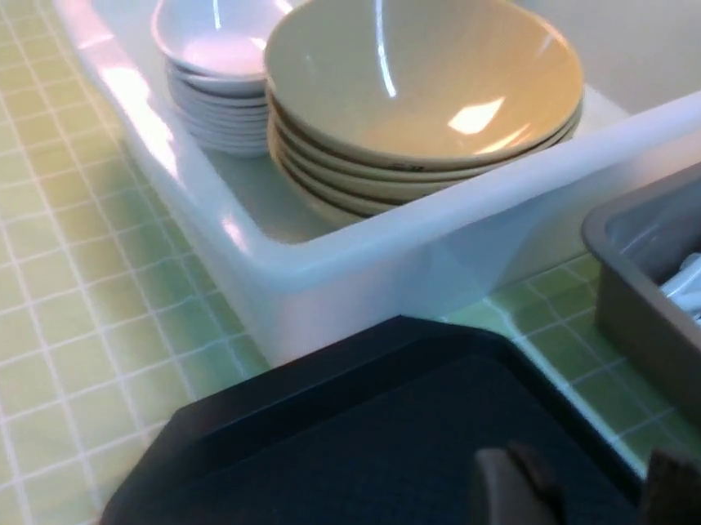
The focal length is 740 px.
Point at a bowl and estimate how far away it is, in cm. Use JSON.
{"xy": [447, 76], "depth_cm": 59.1}
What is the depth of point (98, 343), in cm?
54.8
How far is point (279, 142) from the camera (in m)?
0.531
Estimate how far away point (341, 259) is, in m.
0.402
